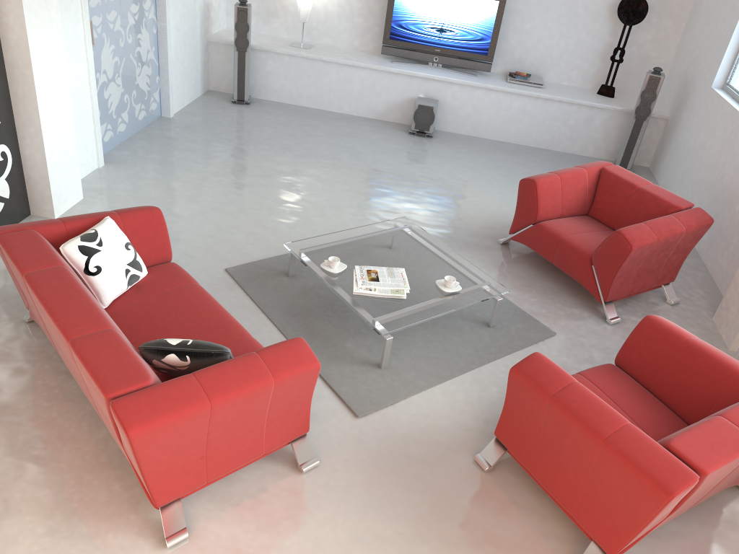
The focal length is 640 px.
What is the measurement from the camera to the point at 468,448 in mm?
3457

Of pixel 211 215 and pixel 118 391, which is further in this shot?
pixel 211 215

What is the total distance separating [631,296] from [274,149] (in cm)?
379

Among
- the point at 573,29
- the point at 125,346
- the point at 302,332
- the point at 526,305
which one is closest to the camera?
the point at 125,346

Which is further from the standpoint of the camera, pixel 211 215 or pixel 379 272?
pixel 211 215

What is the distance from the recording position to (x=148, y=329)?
3375 millimetres

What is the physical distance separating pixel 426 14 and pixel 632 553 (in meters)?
6.35

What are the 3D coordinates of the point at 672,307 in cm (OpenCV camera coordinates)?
(236, 24, 498)

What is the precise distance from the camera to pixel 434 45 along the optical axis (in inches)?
304

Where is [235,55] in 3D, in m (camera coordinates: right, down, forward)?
(-1.56, -2.58, 7.46)

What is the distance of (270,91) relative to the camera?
7963 millimetres

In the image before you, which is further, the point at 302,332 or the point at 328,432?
the point at 302,332

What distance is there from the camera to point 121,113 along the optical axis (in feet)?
20.4

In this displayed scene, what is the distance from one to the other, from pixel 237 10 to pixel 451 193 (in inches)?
129

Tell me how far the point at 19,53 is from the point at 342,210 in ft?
8.79

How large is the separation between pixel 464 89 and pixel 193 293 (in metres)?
5.02

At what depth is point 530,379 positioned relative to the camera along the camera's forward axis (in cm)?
301

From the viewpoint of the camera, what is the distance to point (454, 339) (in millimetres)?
4263

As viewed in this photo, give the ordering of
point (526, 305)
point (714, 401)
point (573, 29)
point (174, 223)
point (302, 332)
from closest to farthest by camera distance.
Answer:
point (714, 401) → point (302, 332) → point (526, 305) → point (174, 223) → point (573, 29)

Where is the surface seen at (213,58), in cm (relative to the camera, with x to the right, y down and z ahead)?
(-191, -268, 787)

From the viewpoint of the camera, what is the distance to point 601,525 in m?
2.83

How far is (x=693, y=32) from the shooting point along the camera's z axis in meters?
7.06

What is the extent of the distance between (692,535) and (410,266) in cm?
227
